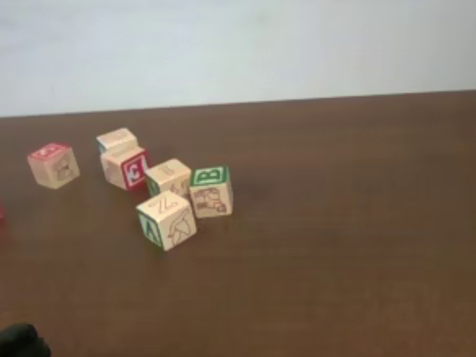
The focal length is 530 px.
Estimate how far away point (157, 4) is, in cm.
58.4
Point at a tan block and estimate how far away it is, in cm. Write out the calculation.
Position in the image: (167, 217)
Endpoints: (143, 233), (190, 206)
Size in the image = √((190 − 143)² + (233 − 206)²) = 54 px
True size ≈ 4.3 cm
Distance = focal length × true size ÷ size in the image = 530 × 4.3 ÷ 54 = 42.2 cm
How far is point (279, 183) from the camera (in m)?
0.47
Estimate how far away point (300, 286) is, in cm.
35.4
